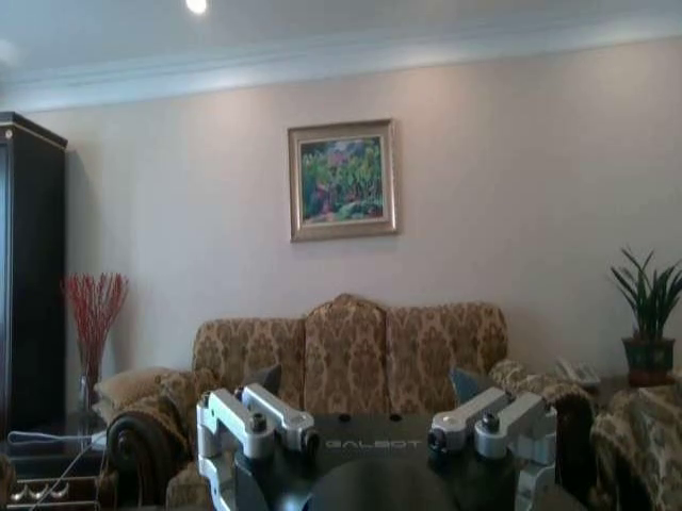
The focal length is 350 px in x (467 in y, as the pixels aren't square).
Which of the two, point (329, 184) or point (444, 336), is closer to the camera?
point (444, 336)

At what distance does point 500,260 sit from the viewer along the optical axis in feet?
8.141

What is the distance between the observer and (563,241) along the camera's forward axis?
2.453m

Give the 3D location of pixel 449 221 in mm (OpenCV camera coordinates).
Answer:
(769, -205, 2534)

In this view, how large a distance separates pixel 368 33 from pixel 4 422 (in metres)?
3.157

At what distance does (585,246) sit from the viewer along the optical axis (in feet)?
7.997

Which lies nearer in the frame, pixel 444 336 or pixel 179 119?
pixel 444 336

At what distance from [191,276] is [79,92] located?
1500 mm

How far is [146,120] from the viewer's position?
274.7 cm

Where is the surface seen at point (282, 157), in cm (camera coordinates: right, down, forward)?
(-46.7, -58.6, 264.7)

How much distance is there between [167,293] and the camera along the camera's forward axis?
8.633 feet

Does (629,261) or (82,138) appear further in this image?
(82,138)

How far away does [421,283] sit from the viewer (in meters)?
2.516

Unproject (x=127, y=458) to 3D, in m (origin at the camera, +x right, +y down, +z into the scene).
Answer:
(-1.044, 0.721, 1.650)

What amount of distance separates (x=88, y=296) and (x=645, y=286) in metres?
3.817

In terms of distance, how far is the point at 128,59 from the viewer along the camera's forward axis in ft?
8.852

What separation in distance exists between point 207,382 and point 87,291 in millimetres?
1242

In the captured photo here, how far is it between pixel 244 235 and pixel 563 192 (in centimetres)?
235.1

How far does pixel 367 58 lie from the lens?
2.646m

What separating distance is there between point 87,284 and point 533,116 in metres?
3.396

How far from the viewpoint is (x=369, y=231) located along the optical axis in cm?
256.9
